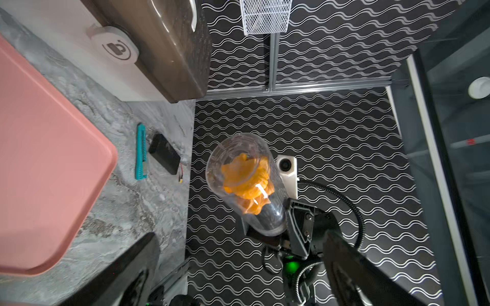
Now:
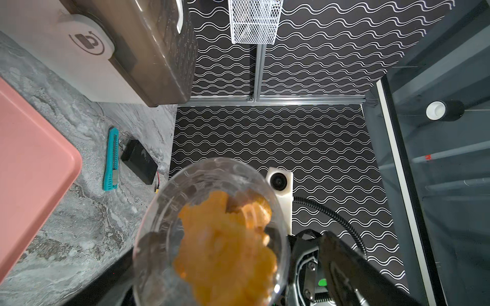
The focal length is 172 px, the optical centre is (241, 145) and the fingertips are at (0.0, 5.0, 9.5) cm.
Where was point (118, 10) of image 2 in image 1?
[140, 18]
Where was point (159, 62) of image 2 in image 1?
[177, 60]
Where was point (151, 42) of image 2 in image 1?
[169, 43]
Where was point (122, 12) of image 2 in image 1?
[144, 19]
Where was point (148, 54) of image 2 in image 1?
[167, 54]
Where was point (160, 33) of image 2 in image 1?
[177, 33]
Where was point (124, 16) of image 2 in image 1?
[145, 22]
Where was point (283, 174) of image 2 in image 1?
[288, 158]
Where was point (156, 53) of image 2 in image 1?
[174, 53]
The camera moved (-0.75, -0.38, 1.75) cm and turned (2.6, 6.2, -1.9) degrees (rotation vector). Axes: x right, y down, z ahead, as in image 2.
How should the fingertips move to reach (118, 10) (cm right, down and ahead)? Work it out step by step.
Match in image 1: (140, 18)
Lens distortion: small
Without the rotation = (140, 18) rotated by (-2.6, -6.2, 1.9) degrees = (122, 18)
Shift in y = 18 − 10 = 8 px, too small to triangulate
Depth by eye ≈ 19.7 cm
Right of the camera ≈ -14.2 cm
Down from the camera ≈ -14.5 cm
From the fingertips = (right, down, depth) − fingertips = (-14.2, -14.5, 19.7) − (0.0, 5.0, 9.5) = (-14.2, -19.5, 10.2) cm
Would closing now pinch that exact spot? no
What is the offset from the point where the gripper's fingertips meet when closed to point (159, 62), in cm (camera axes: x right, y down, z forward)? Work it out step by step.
Match in image 1: (177, 60)
Lens distortion: small
Without the rotation = (177, 60) rotated by (-2.6, -6.2, 1.9) degrees = (159, 63)
Shift in y = 63 − 62 = 1 px, too small to triangulate
Depth by eye ≈ 26.2 cm
Right of the camera ≈ -12.5 cm
Down from the camera ≈ -11.8 cm
From the fingertips = (right, down, depth) − fingertips = (-12.5, -11.8, 26.2) − (0.0, 5.0, 9.5) = (-12.5, -16.8, 16.7) cm
Would closing now pinch that exact spot? no
